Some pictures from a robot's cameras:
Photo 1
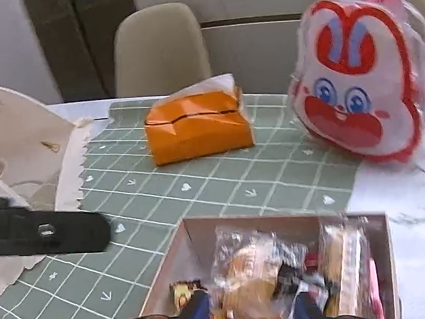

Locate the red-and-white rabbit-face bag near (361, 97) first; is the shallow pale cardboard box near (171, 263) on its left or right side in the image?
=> Left
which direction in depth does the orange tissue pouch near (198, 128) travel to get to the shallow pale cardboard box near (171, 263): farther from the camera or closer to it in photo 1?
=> Closer
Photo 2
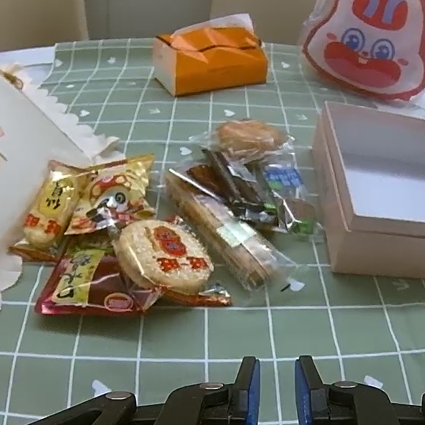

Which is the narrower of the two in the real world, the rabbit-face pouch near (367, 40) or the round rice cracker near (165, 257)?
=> The round rice cracker
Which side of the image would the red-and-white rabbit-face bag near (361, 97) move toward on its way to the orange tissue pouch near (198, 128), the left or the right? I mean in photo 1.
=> Left
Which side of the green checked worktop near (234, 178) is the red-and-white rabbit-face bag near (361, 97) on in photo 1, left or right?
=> Right
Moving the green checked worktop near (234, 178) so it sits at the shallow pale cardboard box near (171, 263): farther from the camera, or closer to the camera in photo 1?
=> Closer
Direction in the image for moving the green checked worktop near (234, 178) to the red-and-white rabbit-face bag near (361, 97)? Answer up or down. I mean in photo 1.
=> Up
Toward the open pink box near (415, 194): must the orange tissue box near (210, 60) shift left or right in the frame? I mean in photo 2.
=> Right
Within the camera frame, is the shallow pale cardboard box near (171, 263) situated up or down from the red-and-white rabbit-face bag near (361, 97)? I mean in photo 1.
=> Down
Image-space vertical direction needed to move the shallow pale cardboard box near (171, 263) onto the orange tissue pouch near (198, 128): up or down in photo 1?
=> Up
